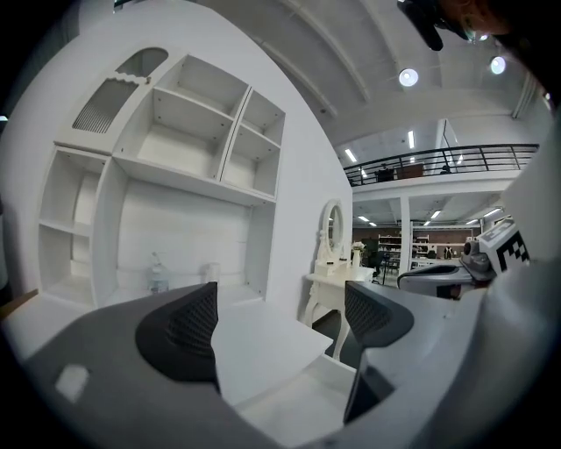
I'd like the distance from the camera to the spot at [263, 314].
476 mm
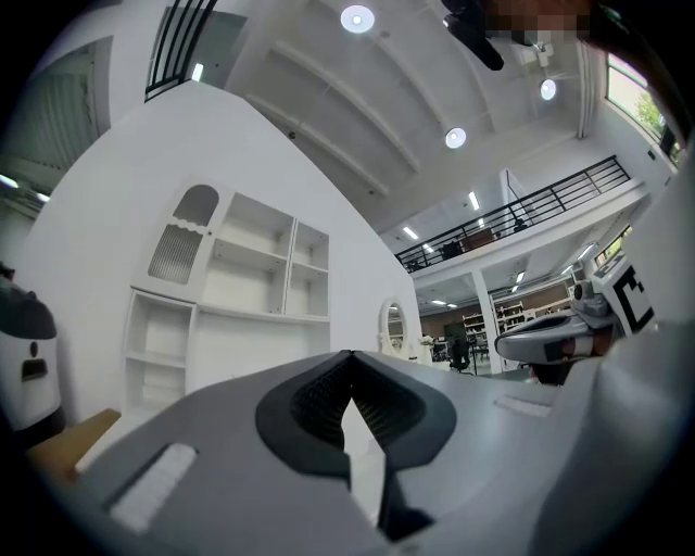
I'd like the distance from the camera to the spot at [267, 135].
1289 mm
